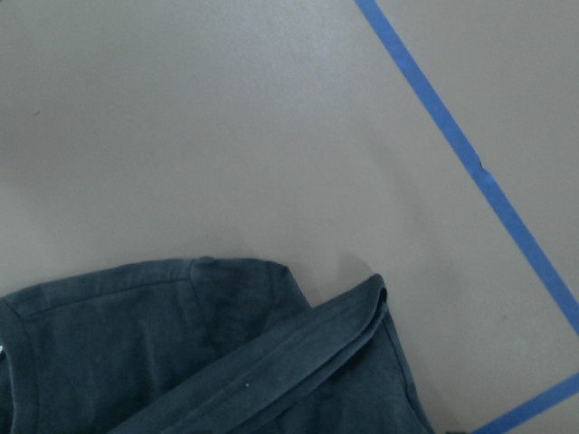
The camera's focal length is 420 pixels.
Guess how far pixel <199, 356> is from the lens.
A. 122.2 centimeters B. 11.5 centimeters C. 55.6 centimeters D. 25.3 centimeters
D. 25.3 centimeters

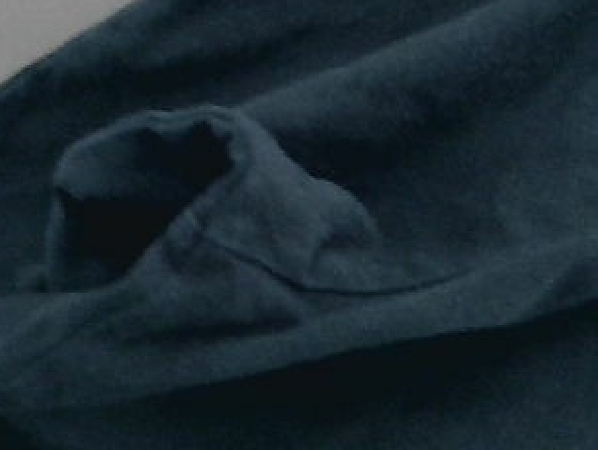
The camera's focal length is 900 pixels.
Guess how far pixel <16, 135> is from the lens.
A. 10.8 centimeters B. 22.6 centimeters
B. 22.6 centimeters

